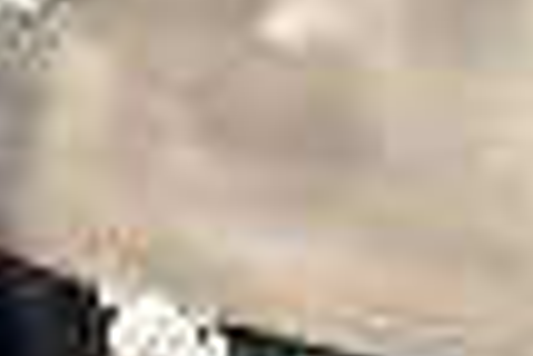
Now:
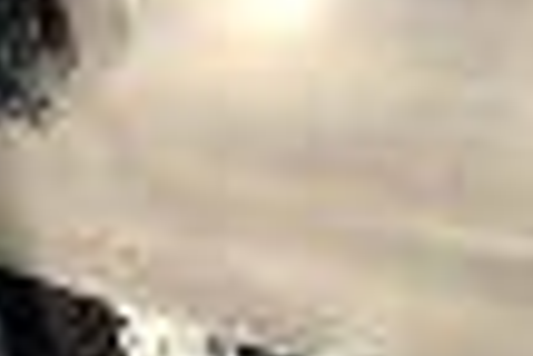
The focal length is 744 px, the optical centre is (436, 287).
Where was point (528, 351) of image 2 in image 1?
[509, 325]
